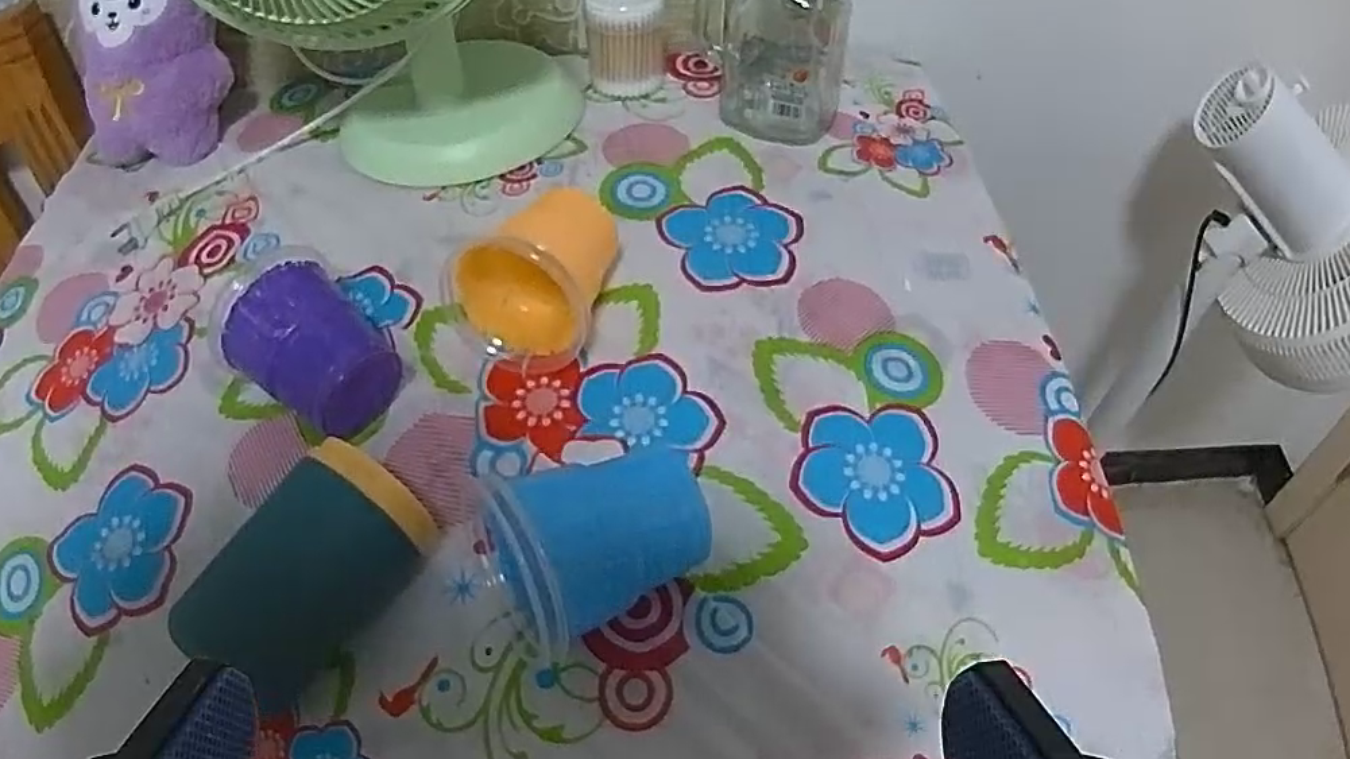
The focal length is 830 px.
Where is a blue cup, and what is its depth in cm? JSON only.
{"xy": [577, 541], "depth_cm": 28.8}
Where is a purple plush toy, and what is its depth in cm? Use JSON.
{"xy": [158, 78], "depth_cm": 50.8}
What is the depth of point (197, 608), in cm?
29.3
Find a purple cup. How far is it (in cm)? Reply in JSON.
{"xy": [293, 333], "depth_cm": 36.4}
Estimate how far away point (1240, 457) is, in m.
1.113
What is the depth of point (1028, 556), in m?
0.338
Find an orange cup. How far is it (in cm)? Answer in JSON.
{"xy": [571, 248], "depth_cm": 38.8}
